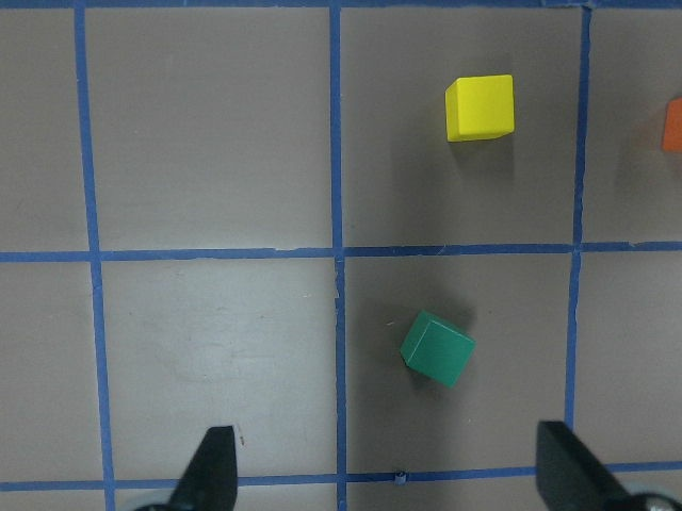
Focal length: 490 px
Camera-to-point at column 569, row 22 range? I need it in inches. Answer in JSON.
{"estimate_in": 19}
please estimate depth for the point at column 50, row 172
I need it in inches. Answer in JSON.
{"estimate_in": 19}
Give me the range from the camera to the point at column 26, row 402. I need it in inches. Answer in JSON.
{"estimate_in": 20}
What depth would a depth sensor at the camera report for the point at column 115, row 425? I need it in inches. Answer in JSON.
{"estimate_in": 20}
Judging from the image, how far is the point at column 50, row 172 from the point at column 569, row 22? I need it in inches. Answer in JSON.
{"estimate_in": 21}
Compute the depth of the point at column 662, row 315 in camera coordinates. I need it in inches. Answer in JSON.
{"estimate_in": 20}
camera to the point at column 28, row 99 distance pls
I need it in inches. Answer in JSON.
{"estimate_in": 18}
